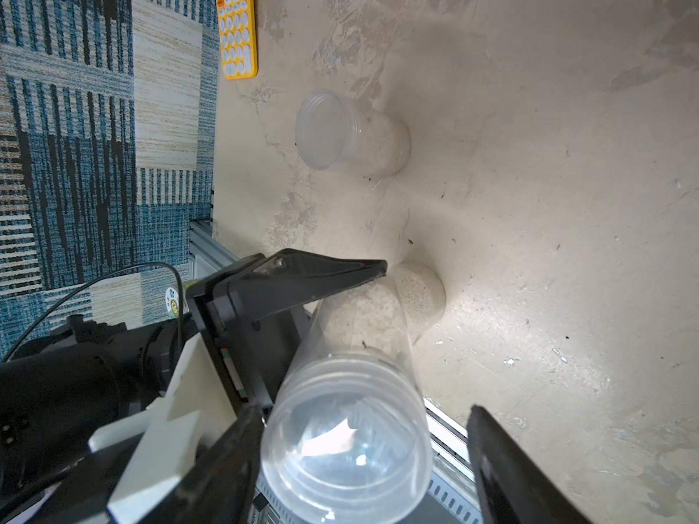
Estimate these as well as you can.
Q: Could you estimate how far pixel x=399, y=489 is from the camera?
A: 8.9 centimeters.
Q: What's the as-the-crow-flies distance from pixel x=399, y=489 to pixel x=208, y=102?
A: 71.3 centimeters.
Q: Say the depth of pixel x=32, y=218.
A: 50.2 centimeters.
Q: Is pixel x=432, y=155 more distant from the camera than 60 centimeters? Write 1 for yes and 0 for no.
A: 0
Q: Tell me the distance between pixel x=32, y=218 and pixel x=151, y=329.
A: 48.8 centimeters.
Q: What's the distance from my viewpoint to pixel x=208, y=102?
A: 62.0 centimeters.
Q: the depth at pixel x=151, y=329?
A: 20.5 centimeters.
